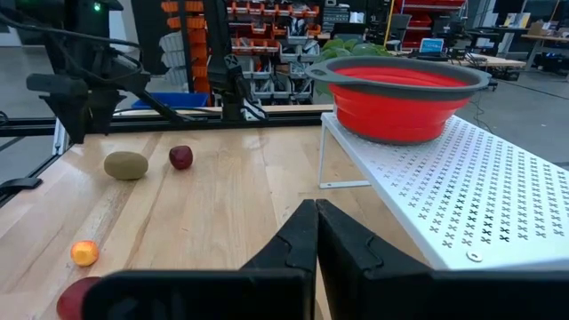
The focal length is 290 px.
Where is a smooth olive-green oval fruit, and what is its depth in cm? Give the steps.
Pixel: (125, 163)
Opposite edges: (126, 151), (126, 180)
Apparent size = 180 - 151 = 29 px
True size ≈ 5.1 cm
Distance = focal length × true size / apparent size = 290 × 5.1 / 29 = 51.0 cm
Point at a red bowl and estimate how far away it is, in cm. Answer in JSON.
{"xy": [400, 94], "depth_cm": 29.3}
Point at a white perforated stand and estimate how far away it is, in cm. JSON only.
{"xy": [475, 196], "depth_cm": 26.1}
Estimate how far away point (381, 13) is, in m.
4.512
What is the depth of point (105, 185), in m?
0.505
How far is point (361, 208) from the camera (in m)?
0.465
